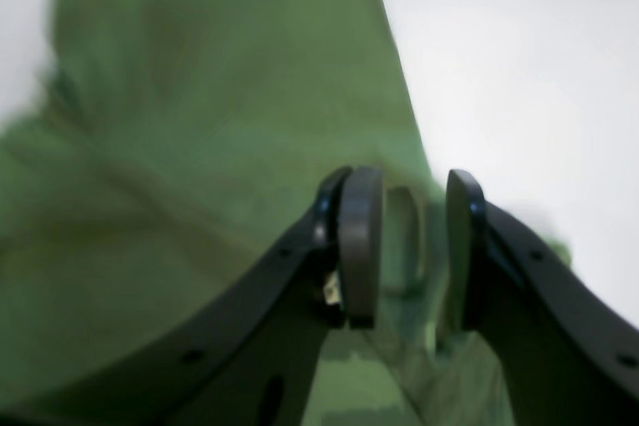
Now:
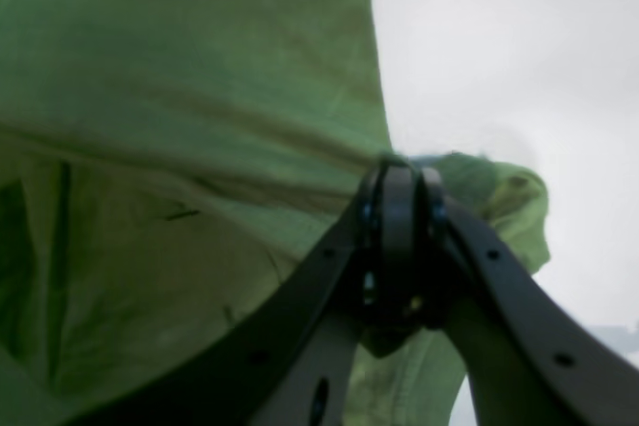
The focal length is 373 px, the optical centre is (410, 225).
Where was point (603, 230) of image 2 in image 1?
[631, 238]
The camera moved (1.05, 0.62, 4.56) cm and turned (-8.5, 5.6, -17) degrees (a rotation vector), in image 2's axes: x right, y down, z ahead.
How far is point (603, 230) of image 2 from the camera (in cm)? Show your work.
In image 1: (631, 238)
Lens distortion: small
Corrected for the turn = (631, 238) rotated by (8.5, -5.6, 17) degrees = (579, 240)
Disparity in x = 579 − 603 = -24 px
Pixels from centre = 579 − 410 = 169 px
Depth = (focal length × move right − pixels from centre × move ahead) ÷ disparity = (373 × 1.05 − 169 × 4.56) ÷ (-24) = (391.65 − 770.64) ÷ (-24) = -378.99 ÷ (-24) = 15.8 cm
